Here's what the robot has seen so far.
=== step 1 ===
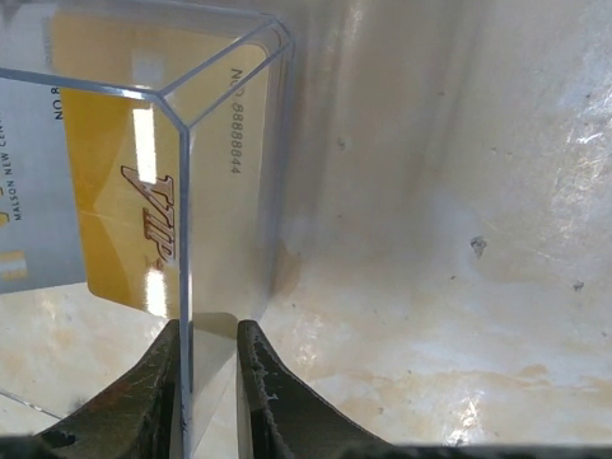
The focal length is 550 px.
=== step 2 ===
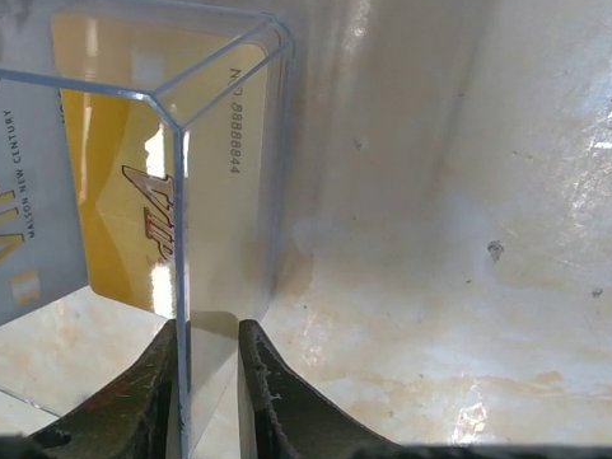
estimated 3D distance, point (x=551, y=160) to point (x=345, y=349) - 8.3cm
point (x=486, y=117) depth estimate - 13.1cm
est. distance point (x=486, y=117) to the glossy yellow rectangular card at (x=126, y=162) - 8.7cm
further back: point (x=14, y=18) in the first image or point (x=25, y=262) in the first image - point (x=25, y=262) in the first image
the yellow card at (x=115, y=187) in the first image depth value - 14.5cm
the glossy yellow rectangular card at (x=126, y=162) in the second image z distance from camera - 13.9cm
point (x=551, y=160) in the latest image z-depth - 13.2cm
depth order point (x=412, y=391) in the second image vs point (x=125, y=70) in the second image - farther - point (x=412, y=391) in the second image
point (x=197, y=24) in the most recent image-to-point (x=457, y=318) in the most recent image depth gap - 3.6cm
